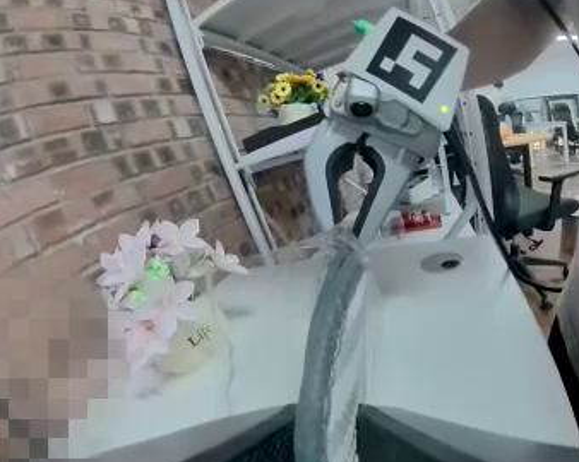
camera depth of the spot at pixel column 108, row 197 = 453mm
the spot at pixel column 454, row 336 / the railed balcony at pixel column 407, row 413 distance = no railed balcony in this image
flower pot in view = yes
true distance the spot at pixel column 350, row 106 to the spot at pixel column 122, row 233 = 462mm
